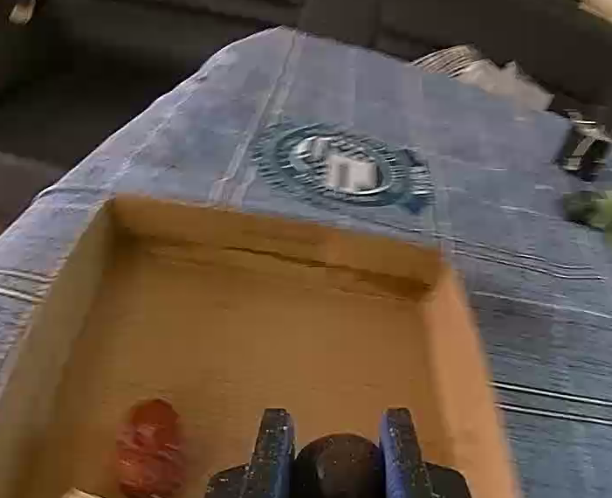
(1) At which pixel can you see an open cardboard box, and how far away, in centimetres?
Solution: (245, 253), 31 cm
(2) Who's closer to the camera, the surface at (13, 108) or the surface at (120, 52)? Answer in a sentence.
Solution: Looking at the surface at (13, 108) and the surface at (120, 52), the camera sits closer to the surface at (13, 108).
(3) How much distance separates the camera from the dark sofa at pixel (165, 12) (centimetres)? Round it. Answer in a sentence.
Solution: From the look of it, the dark sofa at pixel (165, 12) is 133 cm from the camera.
